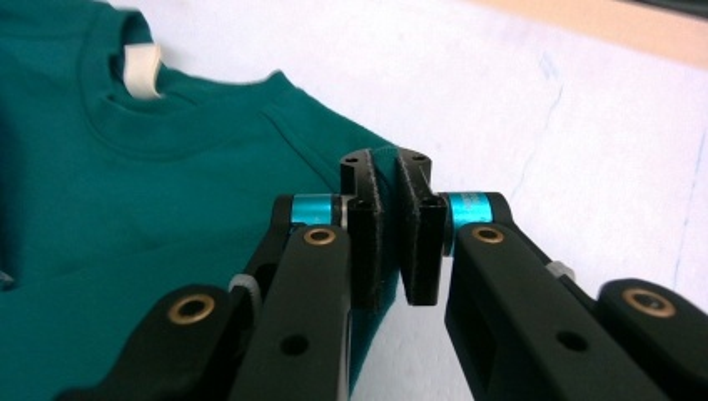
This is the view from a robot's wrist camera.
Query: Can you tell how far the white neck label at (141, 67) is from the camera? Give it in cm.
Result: 21 cm
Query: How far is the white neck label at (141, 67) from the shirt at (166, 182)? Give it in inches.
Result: 3 in
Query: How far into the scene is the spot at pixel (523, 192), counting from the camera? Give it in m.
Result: 0.18 m
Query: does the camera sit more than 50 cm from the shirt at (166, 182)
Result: no
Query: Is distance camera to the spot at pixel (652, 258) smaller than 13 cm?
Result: no
